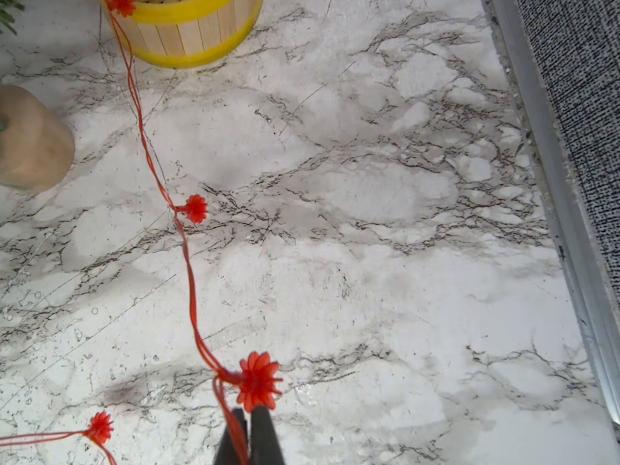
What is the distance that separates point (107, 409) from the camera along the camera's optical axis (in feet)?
0.804

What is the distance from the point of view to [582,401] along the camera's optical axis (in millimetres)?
312

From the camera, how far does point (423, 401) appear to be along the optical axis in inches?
11.36

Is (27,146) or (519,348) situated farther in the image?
(519,348)

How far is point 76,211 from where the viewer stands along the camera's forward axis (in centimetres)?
27.4

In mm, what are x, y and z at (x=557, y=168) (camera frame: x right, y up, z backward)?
(241, 59, -389)

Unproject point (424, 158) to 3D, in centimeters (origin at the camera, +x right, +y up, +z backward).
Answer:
(10.1, 6.4, -33.8)

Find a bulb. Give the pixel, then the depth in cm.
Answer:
(259, 378), 9.1 cm

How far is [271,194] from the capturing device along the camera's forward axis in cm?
30.6

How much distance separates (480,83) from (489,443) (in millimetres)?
300

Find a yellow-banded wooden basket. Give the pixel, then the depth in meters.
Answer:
[191,25], 0.275 meters

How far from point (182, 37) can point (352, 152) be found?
180 millimetres

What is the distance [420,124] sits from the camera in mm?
345

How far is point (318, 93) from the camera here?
335 mm

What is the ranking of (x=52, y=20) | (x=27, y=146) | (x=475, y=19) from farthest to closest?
(x=475, y=19) > (x=52, y=20) > (x=27, y=146)

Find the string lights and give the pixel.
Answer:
(193,208)

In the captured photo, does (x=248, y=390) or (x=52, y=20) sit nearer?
(x=248, y=390)

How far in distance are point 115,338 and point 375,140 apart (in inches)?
11.32

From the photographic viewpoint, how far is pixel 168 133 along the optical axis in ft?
0.994

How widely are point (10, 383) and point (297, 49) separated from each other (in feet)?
1.264
